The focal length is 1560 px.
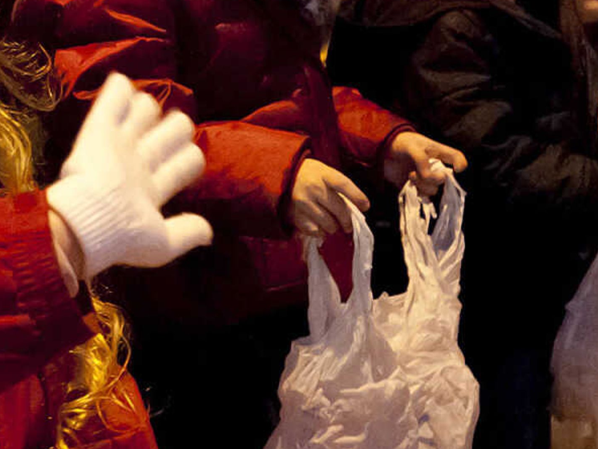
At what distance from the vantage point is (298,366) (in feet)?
7.12

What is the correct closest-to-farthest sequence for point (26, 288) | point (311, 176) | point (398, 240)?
point (26, 288) → point (311, 176) → point (398, 240)

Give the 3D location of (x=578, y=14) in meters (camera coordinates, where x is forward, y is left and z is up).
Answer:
(2.83, -0.51, 0.39)

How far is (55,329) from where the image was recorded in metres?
1.52

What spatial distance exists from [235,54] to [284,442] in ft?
1.87

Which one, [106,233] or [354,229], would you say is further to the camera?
[354,229]

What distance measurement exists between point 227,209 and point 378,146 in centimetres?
41

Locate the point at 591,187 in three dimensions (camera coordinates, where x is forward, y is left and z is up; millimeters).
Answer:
(2519, -476, 61)

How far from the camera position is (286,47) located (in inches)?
93.9

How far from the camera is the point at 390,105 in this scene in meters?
2.65

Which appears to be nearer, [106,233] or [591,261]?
[106,233]

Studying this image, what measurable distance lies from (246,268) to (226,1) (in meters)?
0.39

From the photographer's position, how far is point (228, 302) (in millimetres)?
2317

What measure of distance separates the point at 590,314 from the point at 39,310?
139 centimetres

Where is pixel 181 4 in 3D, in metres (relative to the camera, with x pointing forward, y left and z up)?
(2.25, 0.17, 0.32)

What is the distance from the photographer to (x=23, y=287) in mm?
1514

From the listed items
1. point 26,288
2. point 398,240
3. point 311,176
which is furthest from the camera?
point 398,240

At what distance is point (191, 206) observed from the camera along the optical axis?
2.18m

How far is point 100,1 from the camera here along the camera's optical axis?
2.16m

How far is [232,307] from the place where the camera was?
7.63 ft

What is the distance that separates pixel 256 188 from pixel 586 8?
1115 mm

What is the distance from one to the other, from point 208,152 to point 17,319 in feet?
2.24

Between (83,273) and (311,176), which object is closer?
(83,273)
